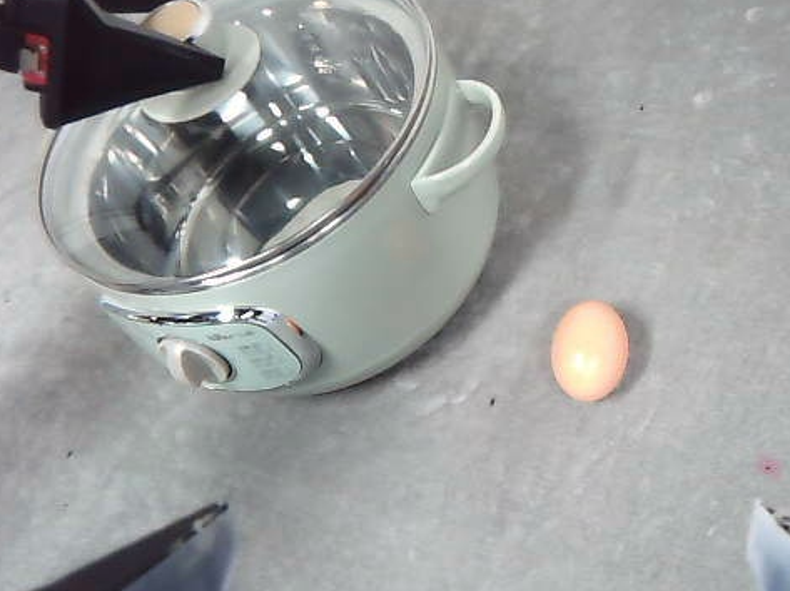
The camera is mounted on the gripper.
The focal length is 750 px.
**Question:** Tell me which way, left or right, the TCP should go for the pot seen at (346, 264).
**Answer:** left

**Question:** Tell me which way, left or right, the TCP should go for the egg.
**Answer:** right

**Question:** How far past the fingertips, in the pointing direction, is the pot in inches? Digits only.
**Answer:** 10.1

